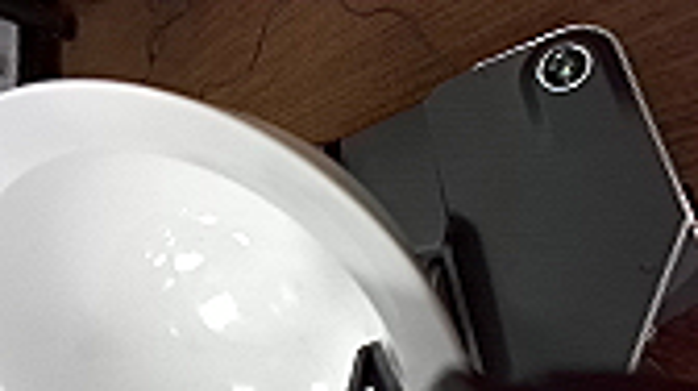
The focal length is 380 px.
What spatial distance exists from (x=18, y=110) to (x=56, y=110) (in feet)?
0.036

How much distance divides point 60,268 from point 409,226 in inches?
17.35

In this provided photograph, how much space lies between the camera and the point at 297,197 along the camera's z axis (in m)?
0.111

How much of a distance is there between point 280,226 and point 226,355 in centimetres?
6.2

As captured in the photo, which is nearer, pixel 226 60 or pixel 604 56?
pixel 604 56

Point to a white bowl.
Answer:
(180, 259)

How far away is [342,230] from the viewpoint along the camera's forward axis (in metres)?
0.110

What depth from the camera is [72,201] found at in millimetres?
142

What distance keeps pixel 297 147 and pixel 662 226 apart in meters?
0.395

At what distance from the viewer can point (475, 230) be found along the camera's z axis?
45.6cm

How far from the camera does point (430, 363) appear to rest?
111 millimetres

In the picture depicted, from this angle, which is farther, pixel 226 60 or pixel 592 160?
pixel 226 60

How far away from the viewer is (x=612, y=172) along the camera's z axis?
385 millimetres

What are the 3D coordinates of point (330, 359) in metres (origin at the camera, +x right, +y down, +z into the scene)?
(-0.007, 0.067, 0.152)

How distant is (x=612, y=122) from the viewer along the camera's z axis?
391 mm

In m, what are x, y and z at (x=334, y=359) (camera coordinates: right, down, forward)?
(-0.005, 0.066, 0.151)

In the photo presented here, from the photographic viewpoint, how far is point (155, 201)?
0.473 feet

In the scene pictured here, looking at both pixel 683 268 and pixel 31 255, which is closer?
pixel 31 255
